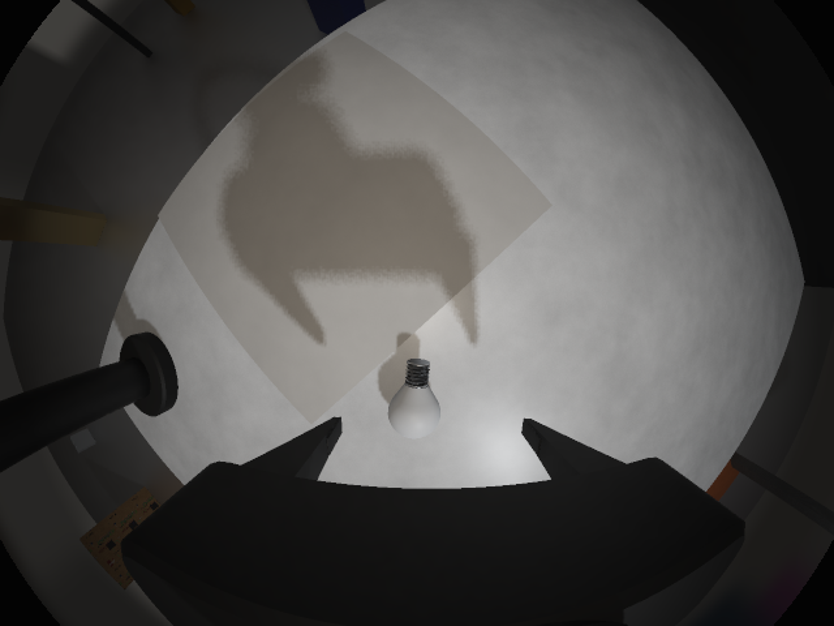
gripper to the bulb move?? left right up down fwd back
left: 1.1 cm, then up: 0.6 cm, then forward: 2.7 cm

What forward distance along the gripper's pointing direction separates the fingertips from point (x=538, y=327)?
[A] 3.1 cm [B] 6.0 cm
[B] 6.0 cm

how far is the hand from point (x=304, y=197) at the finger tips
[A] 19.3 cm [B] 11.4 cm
[A] 19.3 cm

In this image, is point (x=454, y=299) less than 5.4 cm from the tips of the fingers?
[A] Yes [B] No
[B] No

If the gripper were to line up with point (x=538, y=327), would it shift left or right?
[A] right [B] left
[A] right

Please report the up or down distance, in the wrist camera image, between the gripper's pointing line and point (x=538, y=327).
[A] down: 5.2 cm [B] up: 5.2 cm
[B] up: 5.2 cm

